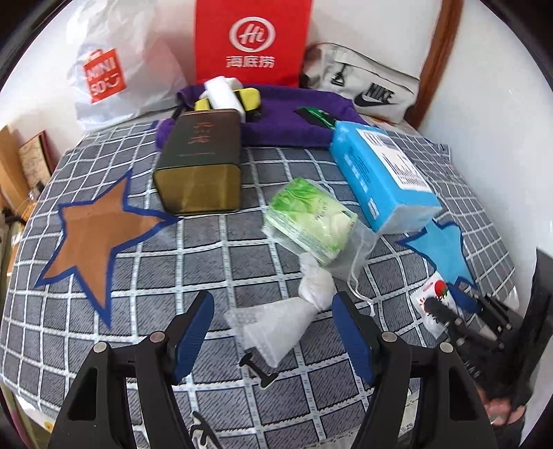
Report the depth difference of the surface at <403, 80> with respect to the surface at <321, 173>. In millimeters, please. Digits only. 102
The surface at <331, 158> is how far from the camera in millimeters? Digits only. 289
What's the camera depth reading for the surface at <426, 152> in millimeters? Digits only. 397
For the surface at <140, 312> and the surface at <214, 396>, whose distance to the camera is larger? surface at <140, 312>
How far away does the surface at <249, 360> sit from the point where this was shot in millimeters? Digits only. 137
Between the surface at <321, 173> and the surface at <249, 360>, how far is it in millimeters? Digits only. 230
how far apart the surface at <140, 312> and the surface at <214, 396>
In millimeters, please. Digits only. 87
Please estimate how far the surface at <403, 80> lies from the surface at <426, 152>. In millimeters, please. Digits only. 212
